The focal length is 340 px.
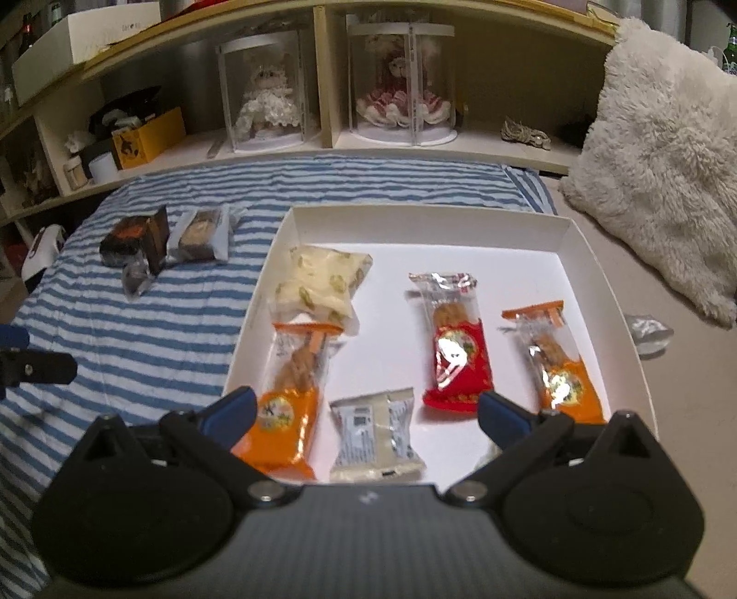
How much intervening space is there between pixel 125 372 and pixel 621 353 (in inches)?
18.43

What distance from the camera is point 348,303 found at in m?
0.31

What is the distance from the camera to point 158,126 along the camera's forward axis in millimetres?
603

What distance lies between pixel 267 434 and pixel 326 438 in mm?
47

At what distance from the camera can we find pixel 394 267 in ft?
1.18

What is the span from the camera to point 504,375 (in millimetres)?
275

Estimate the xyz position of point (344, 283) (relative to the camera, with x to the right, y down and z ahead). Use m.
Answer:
(-0.023, -0.027, 0.320)

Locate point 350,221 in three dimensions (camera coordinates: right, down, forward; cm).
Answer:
(-2.0, -10.1, 37.0)

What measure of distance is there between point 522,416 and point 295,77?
617 millimetres

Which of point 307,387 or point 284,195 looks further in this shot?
point 284,195

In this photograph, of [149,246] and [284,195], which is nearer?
[149,246]

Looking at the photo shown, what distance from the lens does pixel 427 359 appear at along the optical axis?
0.944ft

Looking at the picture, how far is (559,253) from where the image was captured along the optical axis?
14.30 inches

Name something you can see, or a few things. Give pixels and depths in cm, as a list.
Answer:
- yellow box (148,136): 57.8 cm
- red pack (454,350): 25.9 cm
- pale nougat pack (320,284): 31.6 cm
- wooden shelf (315,146): 54.5 cm
- crumpled wrapper (650,330): 29.4 cm
- small white pack (376,431): 22.9 cm

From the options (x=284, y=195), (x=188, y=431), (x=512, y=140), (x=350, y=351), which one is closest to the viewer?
(x=188, y=431)

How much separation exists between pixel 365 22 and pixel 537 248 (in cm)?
44.2

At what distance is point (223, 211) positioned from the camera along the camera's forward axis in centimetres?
37.7

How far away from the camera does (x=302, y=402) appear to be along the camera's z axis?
0.782ft
